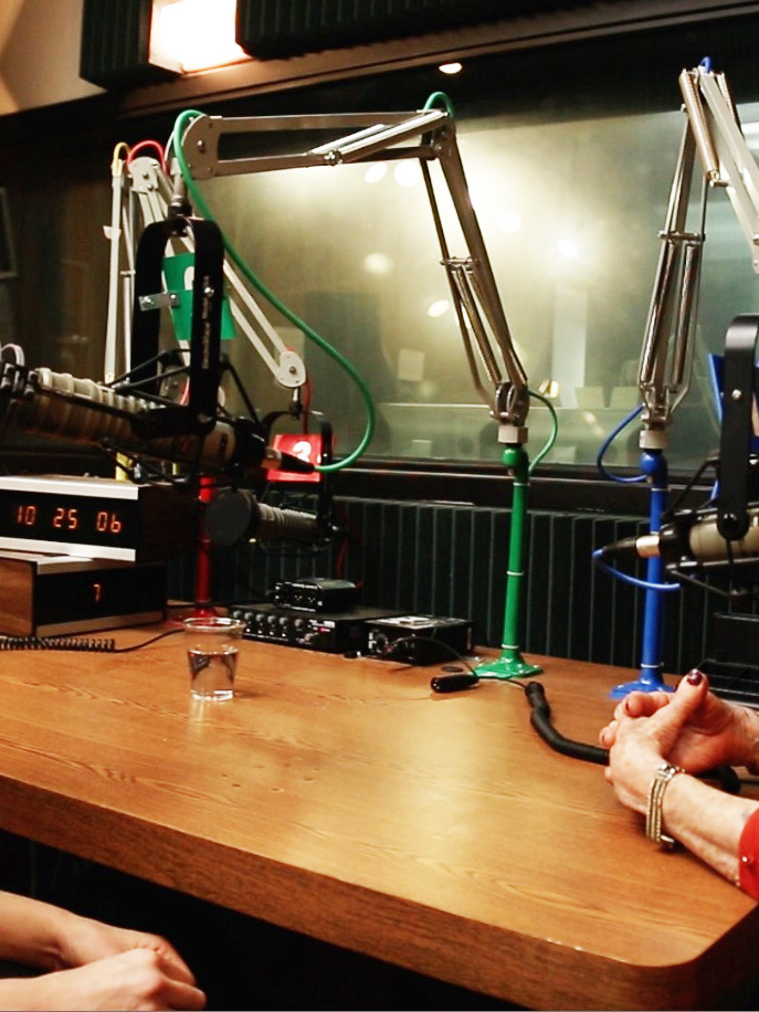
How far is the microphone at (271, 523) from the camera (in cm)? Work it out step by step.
Edge pixels: (203, 525), (327, 526)
True size parallel to the image plane ≈ 18.3 cm
Size in pixels = √((327 − 203)² + (526 − 525)²) = 124 px
Focal length ≈ 1140 px
Depth = focal length × true size ÷ size in pixels = 1140 × 18.3 ÷ 124 = 168.2 cm
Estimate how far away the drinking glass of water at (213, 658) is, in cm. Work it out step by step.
Edge pixels: (213, 615), (213, 701)
True size parallel to the image plane ≈ 11.0 cm
Size in pixels = 701 − 615 = 86 px
Depth = focal length × true size ÷ size in pixels = 1140 × 11.0 ÷ 86 = 145.8 cm
